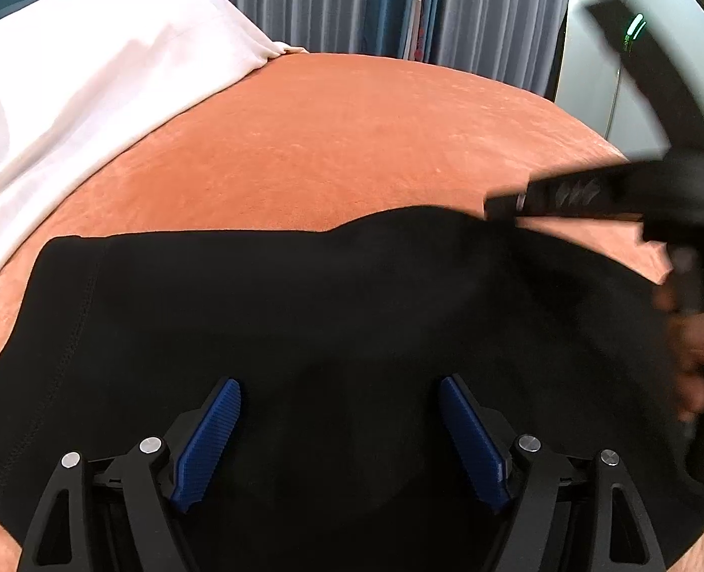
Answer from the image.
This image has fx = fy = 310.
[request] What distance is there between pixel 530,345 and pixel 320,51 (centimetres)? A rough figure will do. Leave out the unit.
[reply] 189
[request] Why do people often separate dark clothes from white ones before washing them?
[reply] They do it so that dye from the dark clothes doesn't stain the white ones.
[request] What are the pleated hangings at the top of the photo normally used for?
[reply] Covering a window
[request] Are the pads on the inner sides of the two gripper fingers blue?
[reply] Yes, the pads on both fingers are blue.
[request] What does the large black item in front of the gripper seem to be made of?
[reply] It seems to be made of soft fabric.
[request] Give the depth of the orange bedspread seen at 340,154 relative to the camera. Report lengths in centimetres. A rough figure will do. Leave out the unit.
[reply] 27
